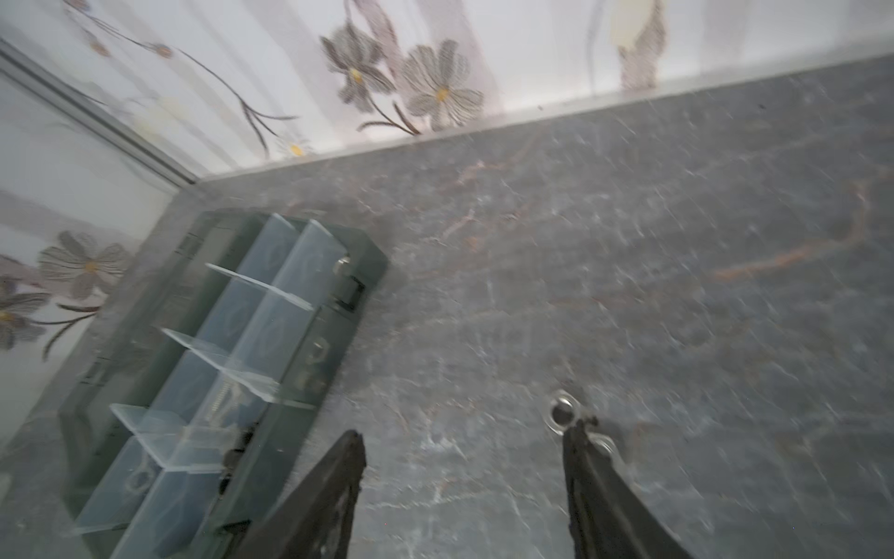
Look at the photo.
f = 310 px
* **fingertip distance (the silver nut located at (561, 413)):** 14.8 cm
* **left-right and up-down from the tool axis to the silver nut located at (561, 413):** 7.2 cm right, 9.1 cm down
